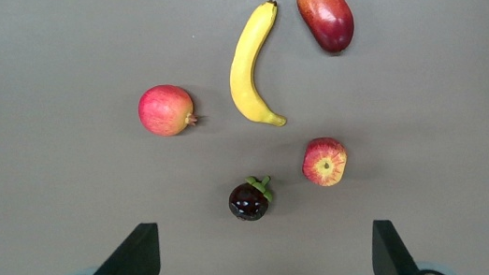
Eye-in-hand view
1. Not the pixel distance, the real one: how far is the curved yellow banana at (251, 65) from the pinkish-red pointed fruit at (167, 109)?
1. 23.1cm
2. 13.8cm
2
2. Is the red apple at (324, 162) small enough across to fit a 9.6cm opening?
1. No
2. Yes
2
3. Width of the pinkish-red pointed fruit at (167, 109) please.
1. 14.0cm
2. 7.8cm
2
4. Camera distance of the red-yellow mango at (325, 10)?
1. 27.8cm
2. 49.6cm
2
5. depth of the curved yellow banana at (251, 65)
1. 15.0cm
2. 54.5cm
3. 28.6cm
2
